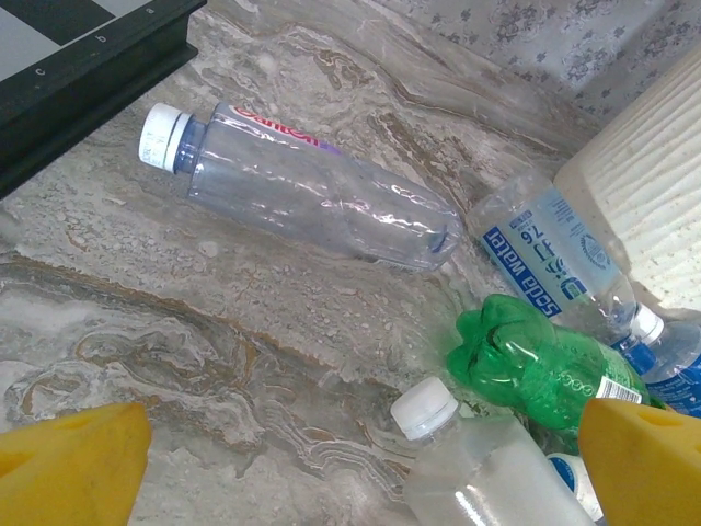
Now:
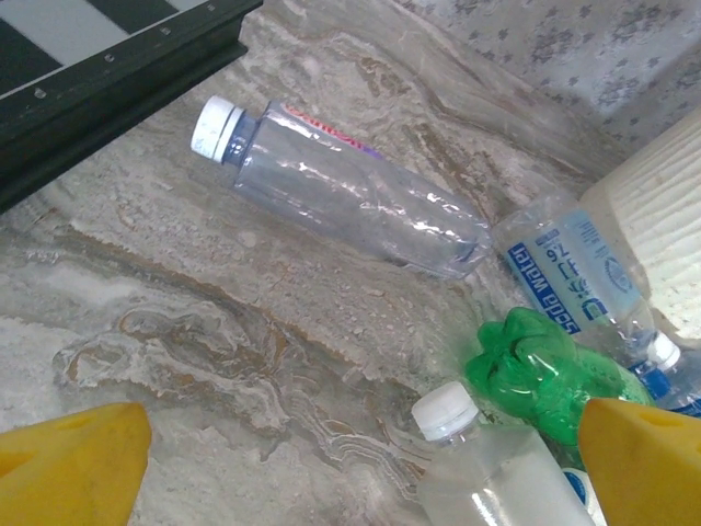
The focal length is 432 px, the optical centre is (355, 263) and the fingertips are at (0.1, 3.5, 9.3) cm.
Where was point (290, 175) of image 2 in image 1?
[246, 179]
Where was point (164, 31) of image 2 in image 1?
[100, 38]
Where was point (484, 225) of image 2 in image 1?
[453, 213]
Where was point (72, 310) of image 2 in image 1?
[23, 341]
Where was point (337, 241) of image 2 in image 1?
[304, 242]
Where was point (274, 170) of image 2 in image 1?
[228, 175]
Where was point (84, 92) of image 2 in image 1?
[15, 110]
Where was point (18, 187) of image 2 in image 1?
out of view
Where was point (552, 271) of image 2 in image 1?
[528, 253]
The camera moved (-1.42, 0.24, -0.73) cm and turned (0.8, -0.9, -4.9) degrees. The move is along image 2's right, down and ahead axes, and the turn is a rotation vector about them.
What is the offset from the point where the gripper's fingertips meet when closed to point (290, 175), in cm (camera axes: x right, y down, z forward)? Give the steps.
In image 1: (246, 179)
Lens distortion: small
Without the rotation = (246, 179) rotated by (-0.8, 0.9, 4.9) degrees = (261, 177)
Disparity in x = 261 - 290 = -29 px
Pixels from centre = 261 - 355 = -94 px
Depth = (focal length · move right - pixels from centre · move ahead) / disparity = (432 · (-1.42) - (-94) · (-0.73)) / (-29) = (-613.44 - 68.62) / (-29) = -682.06 / (-29) = 23.5 cm
Right of the camera = (x - centre x) · depth / focal length = (290 - 355) · 23.5 / 432 = -3.5 cm
Down from the camera = (y - centre y) · depth / focal length = (175 - 263) · 23.5 / 432 = -4.8 cm
Offset = (right, down, depth) - fingertips = (-3.5, -4.8, 23.5) - (0.1, 3.5, 9.3) = (-3.6, -8.3, 14.2) cm
Between the fingers? no
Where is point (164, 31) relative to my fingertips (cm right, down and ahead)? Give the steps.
In image 1: (100, 38)
Lens distortion: small
Without the rotation = (100, 38) rotated by (-0.8, 0.9, 4.9) degrees = (130, 27)
Disparity in x = 130 - 164 = -34 px
Pixels from centre = 130 - 355 = -225 px
Depth = (focal length · move right - pixels from centre · move ahead) / disparity = (432 · (-1.42) - (-225) · (-0.73)) / (-34) = (-613.44 - 164.25) / (-34) = -777.69 / (-34) = 22.9 cm
Right of the camera ≈ -10.3 cm
Down from the camera ≈ -12.5 cm
Offset = (right, down, depth) - fingertips = (-10.3, -12.5, 22.9) - (0.1, 3.5, 9.3) = (-10.4, -16.0, 13.6) cm
Between the fingers? no
